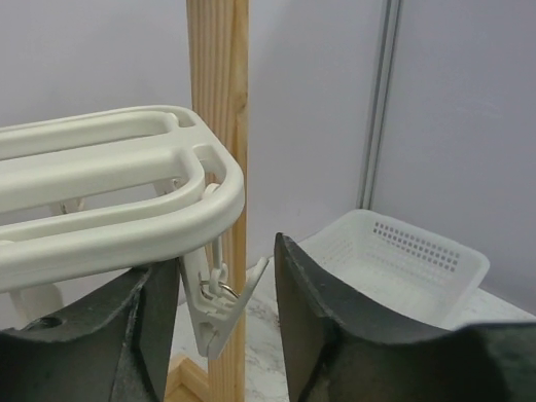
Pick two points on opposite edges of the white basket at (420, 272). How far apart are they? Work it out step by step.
True span ≈ 27.0 cm
Edges: (323, 231), (470, 295)
Apparent span = sqrt((470 - 323)^2 + (295 - 231)^2) = 160 px
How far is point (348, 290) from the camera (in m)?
0.10
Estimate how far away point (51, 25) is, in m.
0.47
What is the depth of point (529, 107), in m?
0.67
